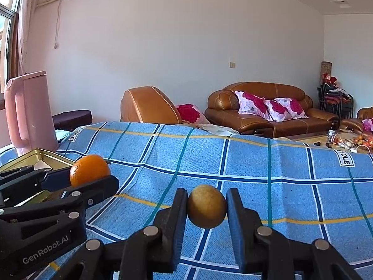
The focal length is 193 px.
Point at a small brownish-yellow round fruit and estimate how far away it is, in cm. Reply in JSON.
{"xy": [206, 206], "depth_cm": 10.1}
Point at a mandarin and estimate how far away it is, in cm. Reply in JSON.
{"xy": [89, 169], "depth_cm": 14.1}
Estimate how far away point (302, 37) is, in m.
3.116
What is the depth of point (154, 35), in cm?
217.7
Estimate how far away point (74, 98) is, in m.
2.023
